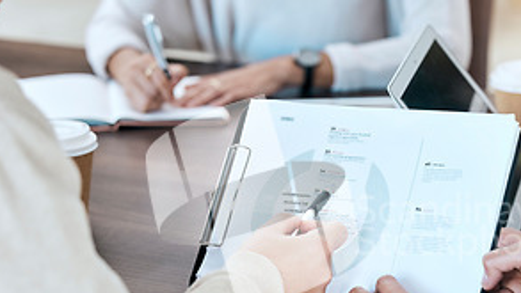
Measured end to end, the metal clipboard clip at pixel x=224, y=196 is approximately 0.1 meters.
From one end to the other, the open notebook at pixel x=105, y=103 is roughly 0.3 meters.
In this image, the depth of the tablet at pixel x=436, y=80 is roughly 1.4 meters.
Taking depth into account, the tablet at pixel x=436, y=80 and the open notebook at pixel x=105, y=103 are 0.6 meters apart.
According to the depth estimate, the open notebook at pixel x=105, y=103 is 1.8 meters from the camera.
